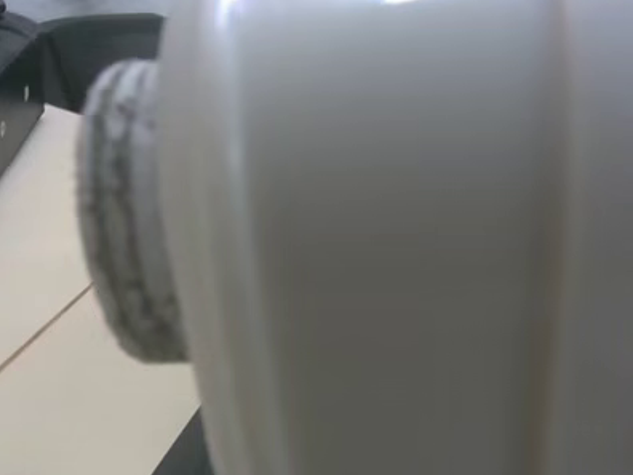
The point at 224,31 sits 4.9cm from the camera.
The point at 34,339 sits 40.6cm from the camera.
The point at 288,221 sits 4.9cm from the camera.
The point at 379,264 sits 4.9cm from the camera.
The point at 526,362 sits 4.9cm from the camera.
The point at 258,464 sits 5.2cm from the camera.
